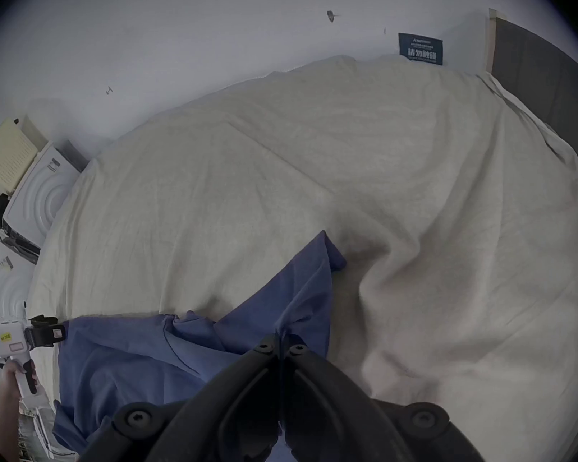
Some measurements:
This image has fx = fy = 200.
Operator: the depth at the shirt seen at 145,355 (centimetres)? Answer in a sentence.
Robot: It's about 15cm away.
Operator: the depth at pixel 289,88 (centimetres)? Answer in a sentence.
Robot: It's about 39cm away.
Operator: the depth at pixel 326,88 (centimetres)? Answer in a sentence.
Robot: It's about 35cm away.
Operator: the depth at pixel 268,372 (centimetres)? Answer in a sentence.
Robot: It's about 7cm away.
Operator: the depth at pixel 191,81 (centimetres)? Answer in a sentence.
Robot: It's about 61cm away.
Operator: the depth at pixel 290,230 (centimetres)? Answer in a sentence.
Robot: It's about 19cm away.
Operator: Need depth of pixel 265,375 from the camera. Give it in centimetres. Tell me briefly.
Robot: Around 7cm.
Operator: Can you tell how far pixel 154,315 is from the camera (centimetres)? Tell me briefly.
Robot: 18cm.
